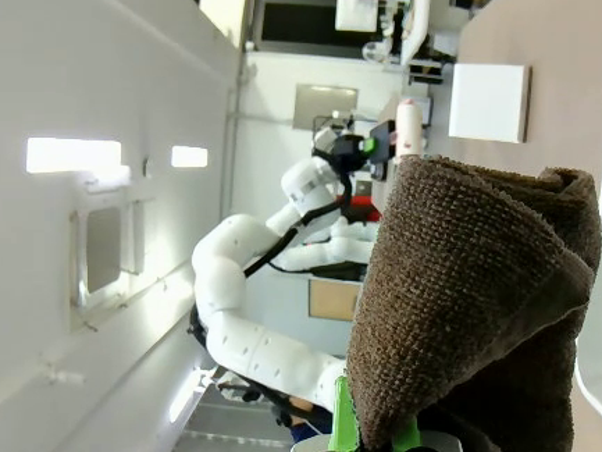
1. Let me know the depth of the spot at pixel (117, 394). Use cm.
The spot at pixel (117, 394) sits about 347.9 cm away.
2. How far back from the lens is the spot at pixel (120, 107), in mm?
Its depth is about 3377 mm.
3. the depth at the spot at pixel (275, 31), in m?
It's 6.259 m away.
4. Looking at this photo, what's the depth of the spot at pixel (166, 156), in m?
Around 4.322 m.
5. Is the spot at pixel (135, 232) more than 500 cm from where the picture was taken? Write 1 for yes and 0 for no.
0
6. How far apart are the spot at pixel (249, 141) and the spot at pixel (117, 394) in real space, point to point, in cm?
The distance is about 365.8 cm.
